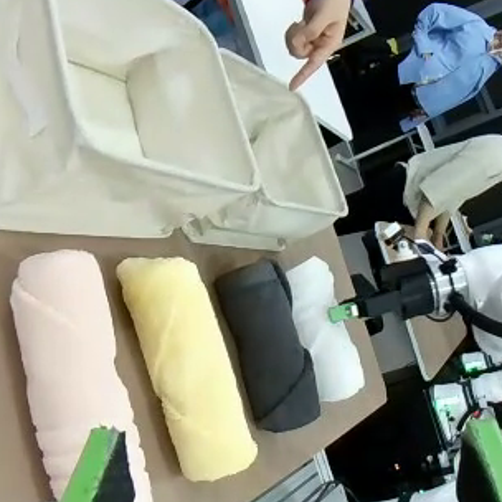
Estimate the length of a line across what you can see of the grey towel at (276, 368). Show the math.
True span ~ 20.3 cm
Edge pixels: (246, 267), (294, 428)
Span in pixels = sqrt((294 - 246)**2 + (428 - 267)**2) = 168 px
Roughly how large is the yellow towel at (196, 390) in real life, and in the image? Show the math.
True span ~ 21.3 cm
Edge pixels: (154, 259), (225, 476)
Span in pixels = sqrt((225 - 154)**2 + (476 - 259)**2) = 228 px
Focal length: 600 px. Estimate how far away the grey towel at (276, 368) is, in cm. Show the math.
Depth = focal length * true span / span in pixels = 600 * 20.3 / 168 = 72.5 cm
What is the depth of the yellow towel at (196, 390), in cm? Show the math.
Depth = focal length * true span / span in pixels = 600 * 21.3 / 228 = 56.1 cm
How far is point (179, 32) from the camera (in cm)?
64.0
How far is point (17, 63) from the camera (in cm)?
42.1
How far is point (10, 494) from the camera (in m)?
0.38
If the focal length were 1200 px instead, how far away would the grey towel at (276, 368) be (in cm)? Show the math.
Depth = focal length * true span / span in pixels = 1200 * 20.3 / 168 = 145.0 cm
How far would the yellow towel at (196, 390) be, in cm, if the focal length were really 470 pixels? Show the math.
Depth = focal length * true span / span in pixels = 470 * 21.3 / 228 = 43.9 cm
